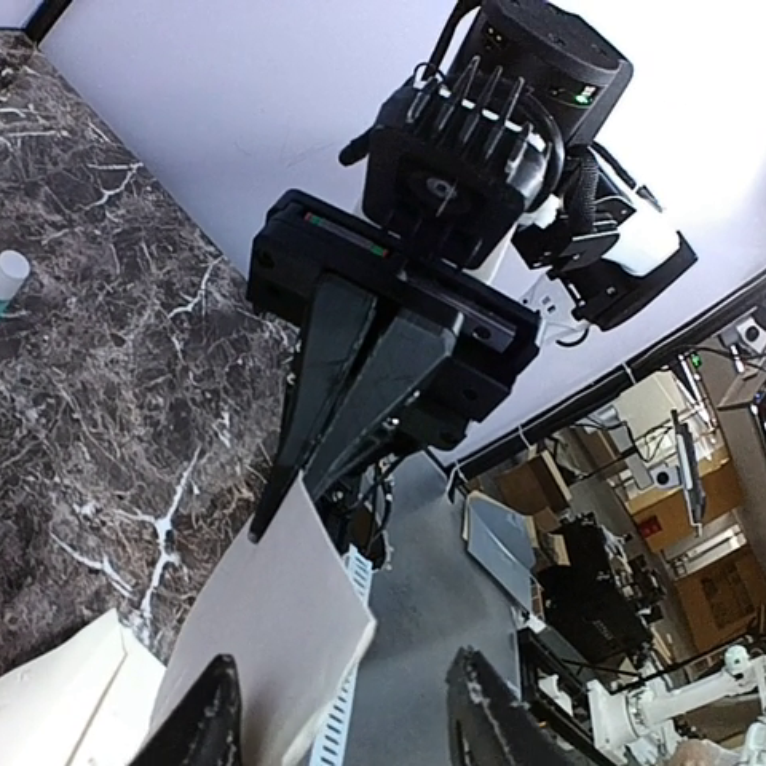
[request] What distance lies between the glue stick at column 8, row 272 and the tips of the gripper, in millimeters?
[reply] 315 mm
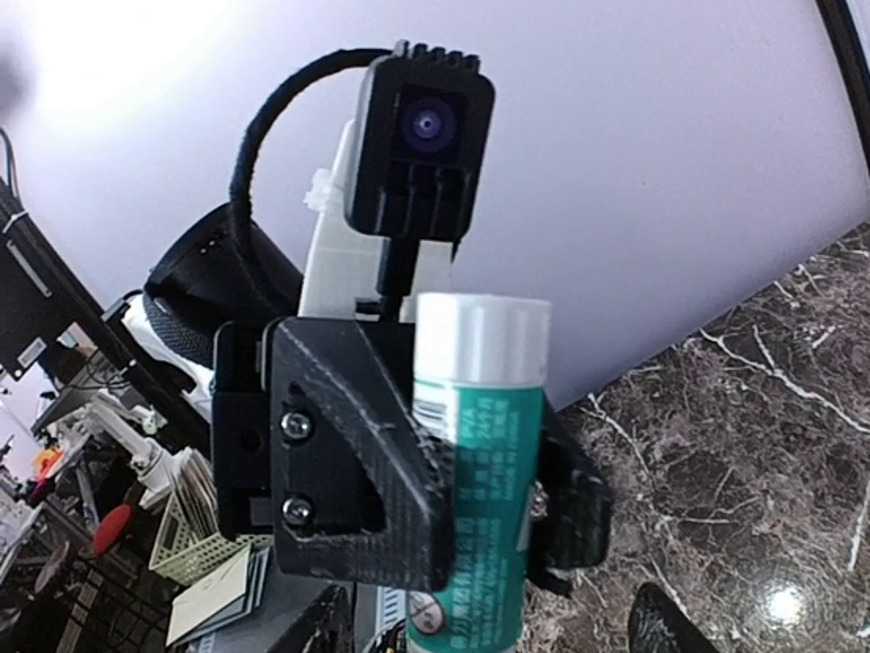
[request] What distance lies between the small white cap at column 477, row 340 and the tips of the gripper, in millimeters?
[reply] 52 mm
